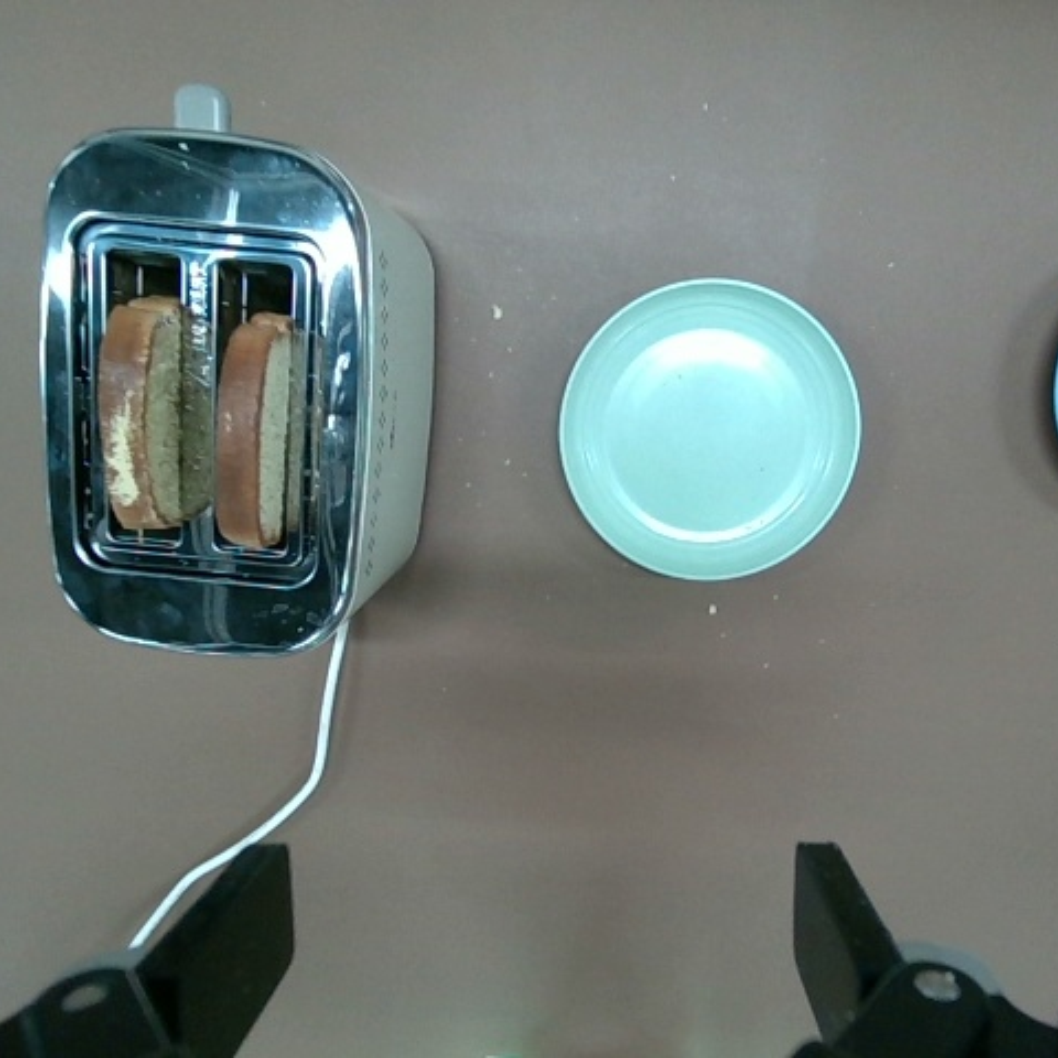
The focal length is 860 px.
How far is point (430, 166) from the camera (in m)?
0.552
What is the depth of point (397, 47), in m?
0.538
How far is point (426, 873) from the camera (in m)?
0.651
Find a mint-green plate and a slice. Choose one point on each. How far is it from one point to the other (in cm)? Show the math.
Mint-green plate: pixel (713, 417), depth: about 57.7 cm
Slice: pixel (252, 397), depth: about 36.5 cm
Offset in the image plane: about 22.6 cm
Depth offset = 57.7 - 36.5 = 21.2 cm
Straight-line distance = sqrt(offset in the image plane^2 + depth offset^2) = sqrt(22.6^2 + 21.2^2) = 31.0 cm
